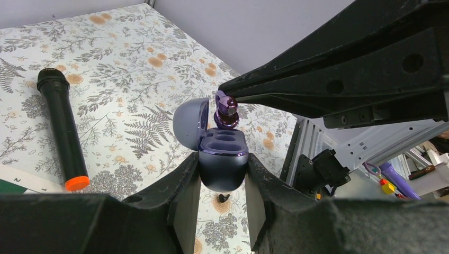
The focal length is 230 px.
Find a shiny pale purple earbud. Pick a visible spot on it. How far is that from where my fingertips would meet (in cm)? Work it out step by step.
Where the fingertips would meet: at (222, 158), depth ~ 14.9 cm
Shiny pale purple earbud: at (225, 116), depth ~ 15.1 cm
Forward = object depth - fingertip depth = 15.1 - 14.9 = 0.2 cm
Right of the fingertips ~ 0.2 cm
Down from the fingertips ~ -2.7 cm
Straight-line distance = sqrt(forward**2 + right**2 + down**2) = sqrt(0.2**2 + 0.2**2 + (-2.7)**2) = 2.7 cm
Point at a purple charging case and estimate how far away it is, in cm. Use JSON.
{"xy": [220, 145], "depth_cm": 12.1}
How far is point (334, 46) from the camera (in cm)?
11.4
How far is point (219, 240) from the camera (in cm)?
41.8
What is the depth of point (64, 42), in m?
0.54
